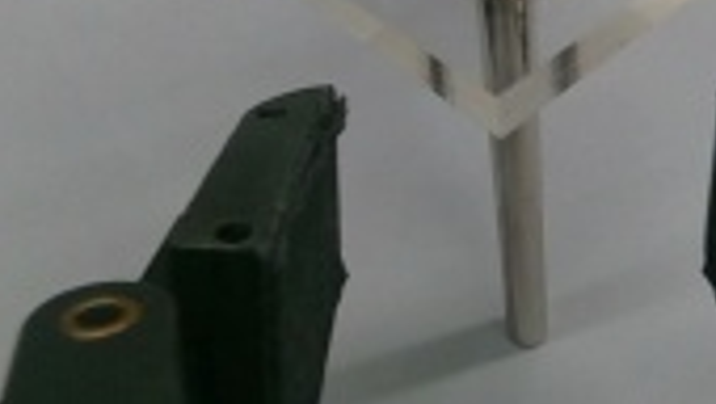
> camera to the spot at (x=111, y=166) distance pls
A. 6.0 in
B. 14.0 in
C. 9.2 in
A
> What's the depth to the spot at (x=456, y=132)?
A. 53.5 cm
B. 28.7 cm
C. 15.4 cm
C
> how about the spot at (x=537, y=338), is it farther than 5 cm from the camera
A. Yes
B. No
A
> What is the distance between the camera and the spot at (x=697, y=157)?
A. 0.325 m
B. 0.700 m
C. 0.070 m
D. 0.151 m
D
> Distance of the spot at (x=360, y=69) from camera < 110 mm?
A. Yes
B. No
B
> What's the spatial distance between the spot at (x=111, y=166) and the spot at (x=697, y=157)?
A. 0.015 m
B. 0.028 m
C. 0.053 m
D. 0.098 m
D
